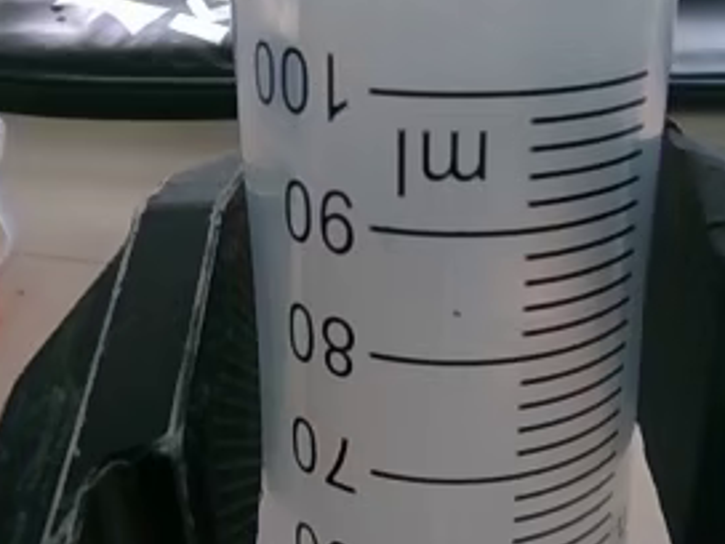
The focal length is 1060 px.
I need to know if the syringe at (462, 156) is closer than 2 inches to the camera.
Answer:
no
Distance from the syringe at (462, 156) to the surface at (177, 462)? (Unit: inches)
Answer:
1.2 inches or so.
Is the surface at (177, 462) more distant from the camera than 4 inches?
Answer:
no
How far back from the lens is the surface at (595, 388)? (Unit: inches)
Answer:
I'd estimate 3.5 inches.
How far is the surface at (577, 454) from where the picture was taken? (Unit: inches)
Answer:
It's 3.6 inches away.
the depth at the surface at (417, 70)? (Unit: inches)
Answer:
Around 2.9 inches.
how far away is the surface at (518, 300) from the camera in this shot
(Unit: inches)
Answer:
It's about 3.2 inches away.
